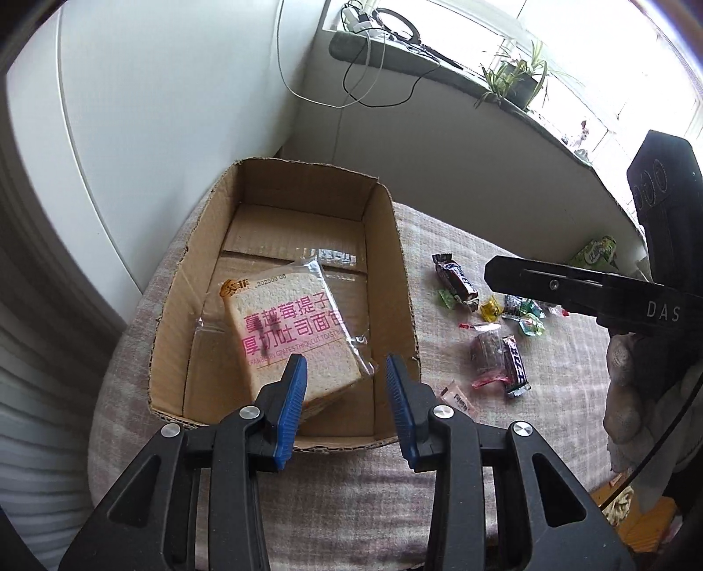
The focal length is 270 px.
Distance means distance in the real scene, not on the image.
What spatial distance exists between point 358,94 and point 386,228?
500 millimetres

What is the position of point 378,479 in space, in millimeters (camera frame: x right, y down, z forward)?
(26, 150, 177)

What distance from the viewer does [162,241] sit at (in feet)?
0.785

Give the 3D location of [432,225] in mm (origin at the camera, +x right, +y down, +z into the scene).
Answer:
(125, -94, 368)

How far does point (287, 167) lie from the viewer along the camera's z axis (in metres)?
0.266

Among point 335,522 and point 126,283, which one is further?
point 126,283

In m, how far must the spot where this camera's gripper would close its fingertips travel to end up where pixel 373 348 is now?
0.108

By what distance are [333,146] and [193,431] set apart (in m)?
0.737

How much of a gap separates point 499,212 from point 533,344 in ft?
1.968

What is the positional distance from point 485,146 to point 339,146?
40.2 centimetres

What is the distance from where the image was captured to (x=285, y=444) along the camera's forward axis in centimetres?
7.0

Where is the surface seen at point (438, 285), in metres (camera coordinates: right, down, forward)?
(0.111, -0.007, 0.310)

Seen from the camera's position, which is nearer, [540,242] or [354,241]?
[354,241]

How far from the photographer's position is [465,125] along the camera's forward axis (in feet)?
1.812

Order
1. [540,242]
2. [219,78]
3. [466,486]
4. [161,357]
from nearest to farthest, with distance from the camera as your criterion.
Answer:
[466,486] → [161,357] → [219,78] → [540,242]

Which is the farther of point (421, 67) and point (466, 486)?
point (421, 67)

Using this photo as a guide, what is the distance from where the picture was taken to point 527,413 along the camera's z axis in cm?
24.5

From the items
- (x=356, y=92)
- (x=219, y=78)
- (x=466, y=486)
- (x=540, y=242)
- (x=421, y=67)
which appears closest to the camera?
(x=466, y=486)

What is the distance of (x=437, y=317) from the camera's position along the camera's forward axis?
11.20 inches

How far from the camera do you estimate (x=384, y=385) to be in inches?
8.14

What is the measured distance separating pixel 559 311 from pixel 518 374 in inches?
8.09

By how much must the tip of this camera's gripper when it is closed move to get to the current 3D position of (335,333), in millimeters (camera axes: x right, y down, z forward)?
(-8, -6, 57)

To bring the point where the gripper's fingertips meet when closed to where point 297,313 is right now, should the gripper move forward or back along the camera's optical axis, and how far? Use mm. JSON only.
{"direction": "forward", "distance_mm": 57}

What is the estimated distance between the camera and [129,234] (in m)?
0.178

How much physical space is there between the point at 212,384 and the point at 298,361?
0.400 feet

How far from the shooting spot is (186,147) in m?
0.221

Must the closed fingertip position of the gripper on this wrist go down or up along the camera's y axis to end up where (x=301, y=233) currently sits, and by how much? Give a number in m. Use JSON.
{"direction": "up", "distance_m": 0.098}
